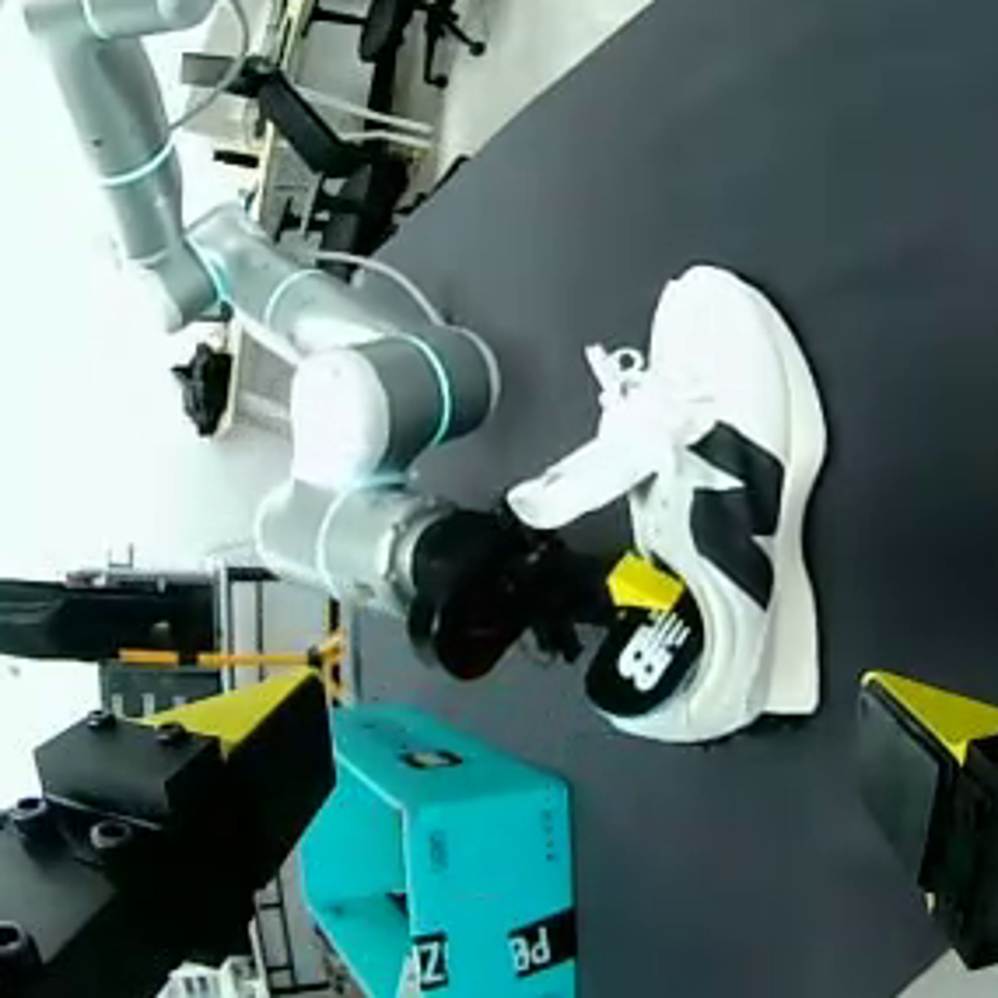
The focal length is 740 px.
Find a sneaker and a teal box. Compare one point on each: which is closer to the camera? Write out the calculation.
Sneaker: pixel (709, 442), depth: about 40.5 cm
Teal box: pixel (435, 859), depth: about 49.9 cm
Depths: 40.5 < 49.9
Closer to the camera: sneaker
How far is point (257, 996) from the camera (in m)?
2.231
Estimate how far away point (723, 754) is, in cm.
45.6
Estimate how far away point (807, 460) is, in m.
0.410
